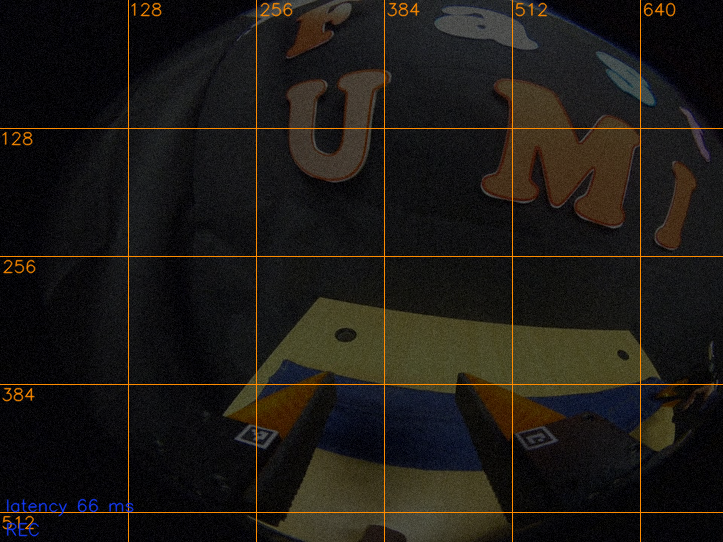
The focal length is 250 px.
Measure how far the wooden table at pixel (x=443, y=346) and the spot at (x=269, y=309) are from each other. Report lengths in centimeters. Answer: 53.4 centimeters
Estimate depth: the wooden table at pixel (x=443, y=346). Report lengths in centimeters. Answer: 55.3 centimeters
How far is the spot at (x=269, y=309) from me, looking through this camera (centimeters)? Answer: 72.8 centimeters
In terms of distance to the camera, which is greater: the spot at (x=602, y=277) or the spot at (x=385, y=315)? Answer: the spot at (x=385, y=315)
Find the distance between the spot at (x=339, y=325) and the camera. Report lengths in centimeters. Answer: 63.0 centimeters
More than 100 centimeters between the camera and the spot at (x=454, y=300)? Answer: no
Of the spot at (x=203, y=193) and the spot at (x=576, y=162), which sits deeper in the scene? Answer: the spot at (x=203, y=193)
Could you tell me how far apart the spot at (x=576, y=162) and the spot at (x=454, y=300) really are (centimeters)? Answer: 48.0 centimeters
